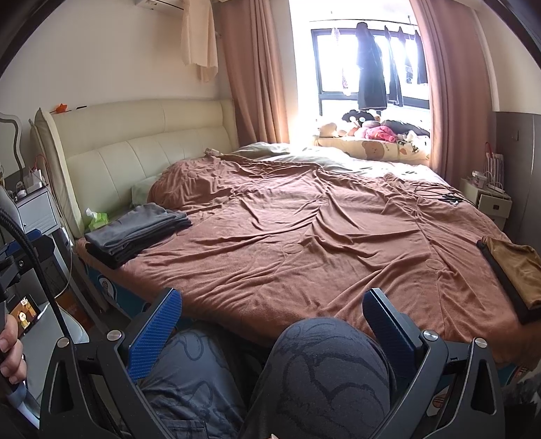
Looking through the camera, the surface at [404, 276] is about 0.338 m away.
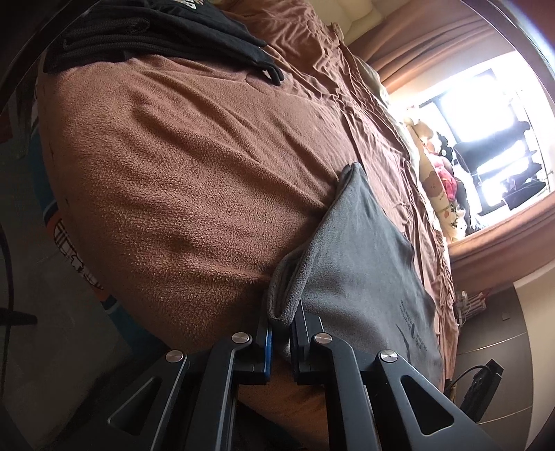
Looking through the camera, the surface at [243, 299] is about 0.118 m away.
